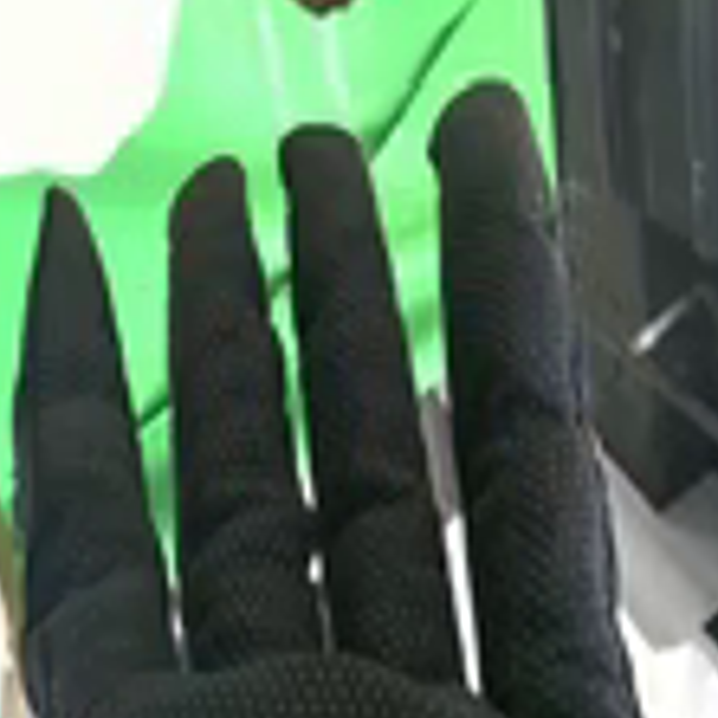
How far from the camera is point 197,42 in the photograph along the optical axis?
128.5cm

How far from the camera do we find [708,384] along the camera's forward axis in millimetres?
2544

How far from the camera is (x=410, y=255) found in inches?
59.24

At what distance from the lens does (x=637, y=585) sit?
9.420 ft

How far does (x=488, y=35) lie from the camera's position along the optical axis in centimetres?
144.8

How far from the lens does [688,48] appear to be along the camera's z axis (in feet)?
6.437

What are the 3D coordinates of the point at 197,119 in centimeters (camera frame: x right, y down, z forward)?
(-29.7, -24.4, 131.7)

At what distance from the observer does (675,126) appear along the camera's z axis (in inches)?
80.64

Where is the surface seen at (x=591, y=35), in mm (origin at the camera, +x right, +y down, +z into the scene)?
(688, -542, 2249)

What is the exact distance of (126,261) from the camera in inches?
52.47

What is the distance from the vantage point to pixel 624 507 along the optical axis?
3.081 m

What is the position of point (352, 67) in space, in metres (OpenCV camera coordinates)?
(-0.017, -0.307, 1.387)

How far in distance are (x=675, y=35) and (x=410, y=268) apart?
94.4 cm
